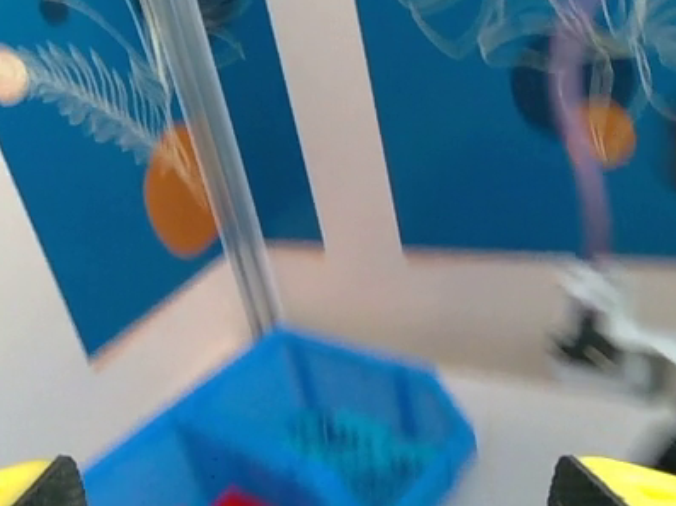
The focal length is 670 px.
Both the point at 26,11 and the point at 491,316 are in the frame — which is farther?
the point at 491,316

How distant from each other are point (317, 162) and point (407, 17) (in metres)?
0.210

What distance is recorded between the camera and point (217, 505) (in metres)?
0.583

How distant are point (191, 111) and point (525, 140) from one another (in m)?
0.408

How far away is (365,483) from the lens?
62.0 cm

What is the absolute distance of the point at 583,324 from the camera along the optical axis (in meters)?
0.271

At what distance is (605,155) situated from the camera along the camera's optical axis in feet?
2.099

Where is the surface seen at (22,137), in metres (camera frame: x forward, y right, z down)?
(0.643, -0.312, -0.114)

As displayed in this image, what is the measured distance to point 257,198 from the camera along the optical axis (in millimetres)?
884

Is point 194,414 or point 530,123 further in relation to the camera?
point 530,123

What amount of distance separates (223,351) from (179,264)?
5.90 inches

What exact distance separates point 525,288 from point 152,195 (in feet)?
1.452

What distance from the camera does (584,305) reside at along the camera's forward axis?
27.0 centimetres

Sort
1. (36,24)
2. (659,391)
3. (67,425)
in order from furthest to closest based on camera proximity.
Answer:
(67,425) > (36,24) > (659,391)

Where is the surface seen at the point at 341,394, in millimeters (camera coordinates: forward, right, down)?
(703, 3, 147)

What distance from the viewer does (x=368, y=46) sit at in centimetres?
71.0

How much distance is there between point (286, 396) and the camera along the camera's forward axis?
740 mm

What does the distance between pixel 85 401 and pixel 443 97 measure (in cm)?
50.2

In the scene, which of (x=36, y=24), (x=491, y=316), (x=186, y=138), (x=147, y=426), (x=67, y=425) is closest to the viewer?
(x=147, y=426)

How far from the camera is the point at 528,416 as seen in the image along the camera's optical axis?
2.270 feet

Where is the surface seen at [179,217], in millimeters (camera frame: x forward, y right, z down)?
(830, -199, -45)

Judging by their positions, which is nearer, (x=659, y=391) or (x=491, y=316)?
(x=659, y=391)

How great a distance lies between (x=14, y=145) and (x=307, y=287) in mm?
416
